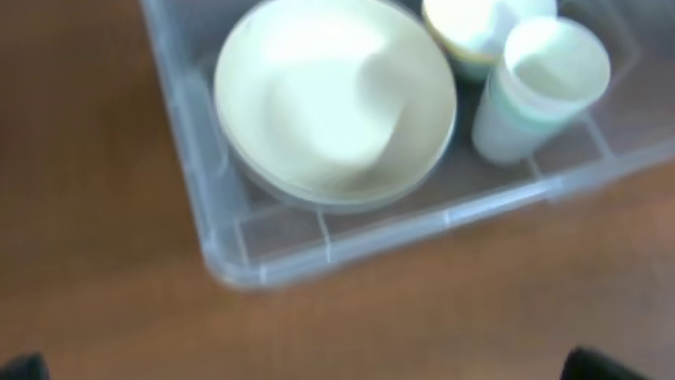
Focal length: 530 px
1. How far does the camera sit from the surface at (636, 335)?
458 mm.
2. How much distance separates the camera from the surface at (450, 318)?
454 mm.
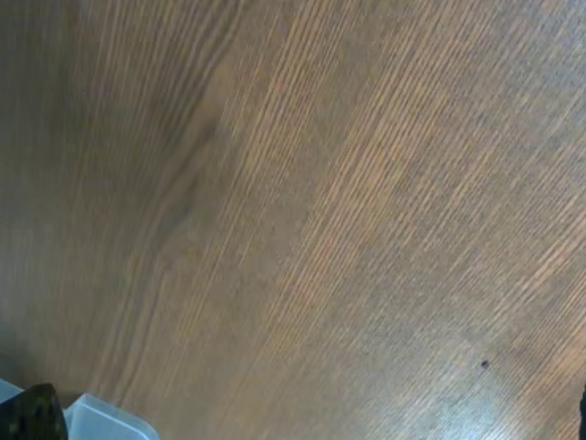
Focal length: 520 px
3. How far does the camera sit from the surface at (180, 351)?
353 mm.
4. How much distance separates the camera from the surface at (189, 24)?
252 mm.
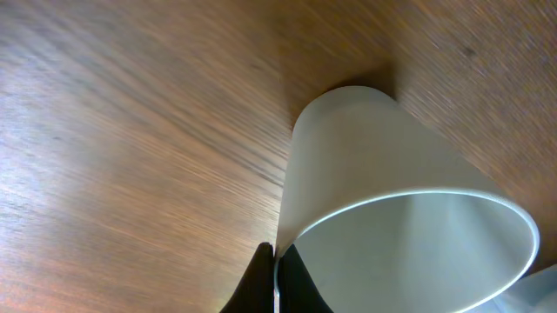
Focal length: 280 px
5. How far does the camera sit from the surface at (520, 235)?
93 mm.
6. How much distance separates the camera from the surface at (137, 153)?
164 mm.
